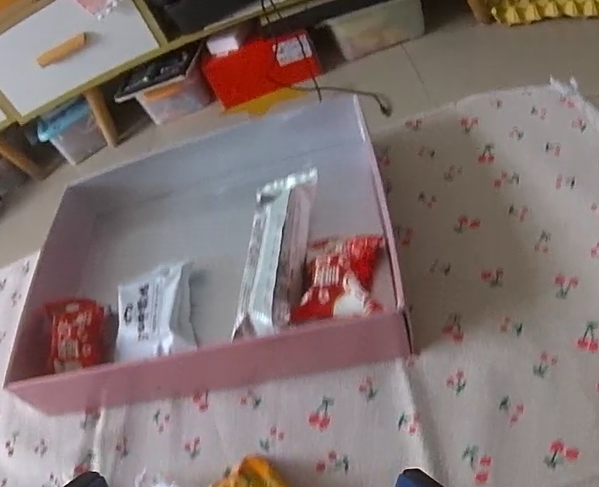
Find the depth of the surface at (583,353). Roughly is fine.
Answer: Depth: 25cm.
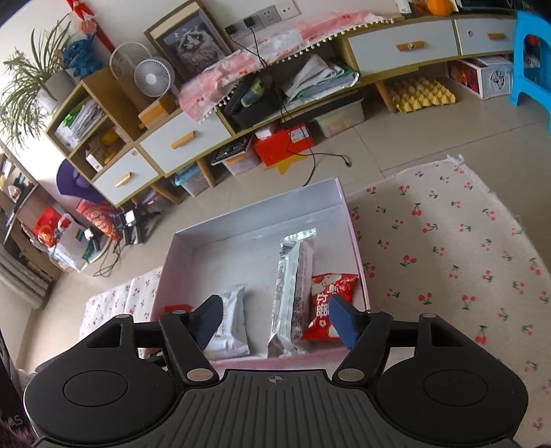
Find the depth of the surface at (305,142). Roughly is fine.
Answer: Depth: 98cm.
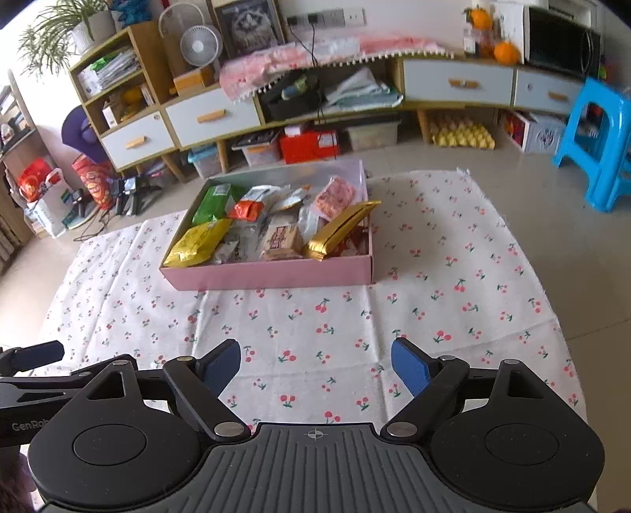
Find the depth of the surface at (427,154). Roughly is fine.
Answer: Depth: 104cm.
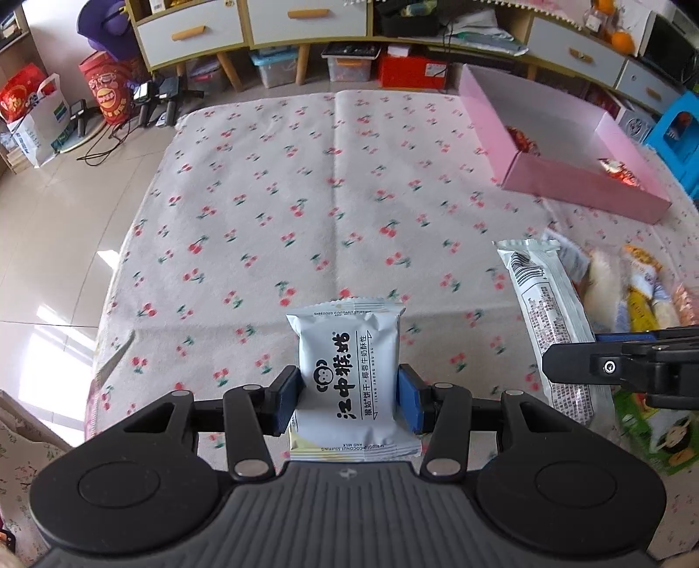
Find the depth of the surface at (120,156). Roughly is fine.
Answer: Depth: 84cm.
